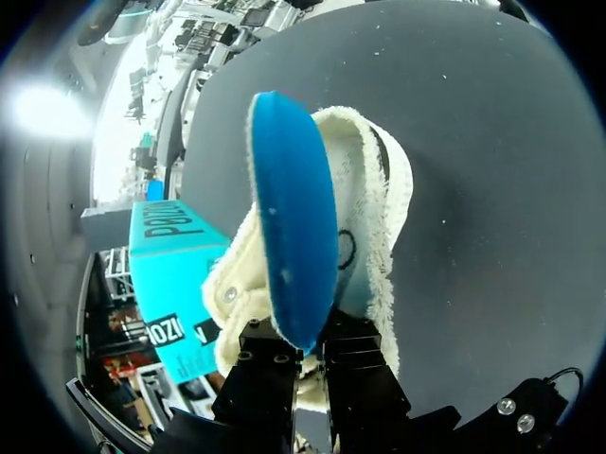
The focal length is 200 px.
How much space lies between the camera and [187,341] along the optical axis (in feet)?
0.827

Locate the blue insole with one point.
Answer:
(289, 228)

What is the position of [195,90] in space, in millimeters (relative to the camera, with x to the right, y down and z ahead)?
(-655, -827, 805)

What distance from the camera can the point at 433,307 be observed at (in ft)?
0.362

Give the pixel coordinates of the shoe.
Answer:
(387,184)

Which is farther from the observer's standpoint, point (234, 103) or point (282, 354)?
point (234, 103)

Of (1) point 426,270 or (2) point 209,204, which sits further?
(2) point 209,204

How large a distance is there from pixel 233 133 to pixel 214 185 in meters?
0.100

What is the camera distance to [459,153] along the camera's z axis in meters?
0.091

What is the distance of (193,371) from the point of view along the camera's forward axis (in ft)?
0.876

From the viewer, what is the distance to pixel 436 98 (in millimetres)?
92

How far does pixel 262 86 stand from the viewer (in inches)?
8.38

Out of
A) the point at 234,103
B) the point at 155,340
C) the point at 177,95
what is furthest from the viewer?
the point at 177,95

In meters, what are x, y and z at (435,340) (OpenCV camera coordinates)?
(0.092, 0.078, 0.108)

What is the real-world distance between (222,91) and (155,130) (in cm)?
261.1

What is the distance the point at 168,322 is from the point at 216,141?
31.5 cm

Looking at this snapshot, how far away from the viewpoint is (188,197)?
44.0cm

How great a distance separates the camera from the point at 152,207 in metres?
0.376

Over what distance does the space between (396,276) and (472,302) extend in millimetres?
60
